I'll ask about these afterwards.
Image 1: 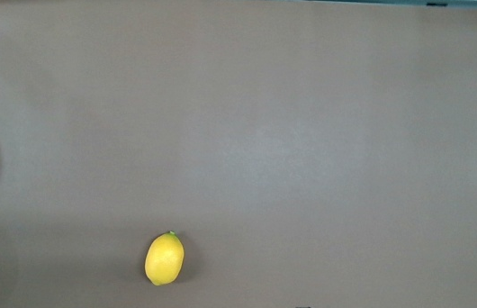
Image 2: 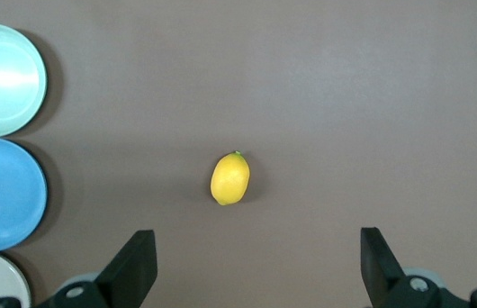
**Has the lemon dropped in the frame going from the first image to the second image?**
no

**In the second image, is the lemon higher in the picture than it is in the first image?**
yes

